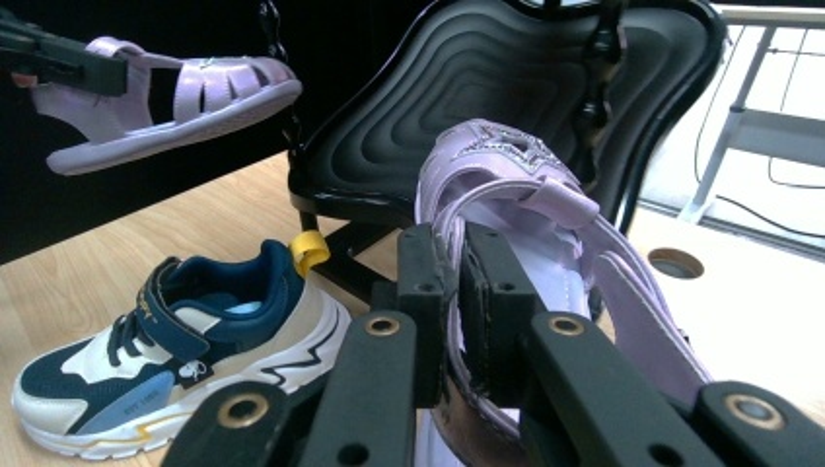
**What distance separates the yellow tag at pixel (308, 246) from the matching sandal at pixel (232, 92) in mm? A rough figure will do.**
115 mm

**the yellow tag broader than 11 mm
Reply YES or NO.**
YES

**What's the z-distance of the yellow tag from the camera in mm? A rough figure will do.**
291 mm

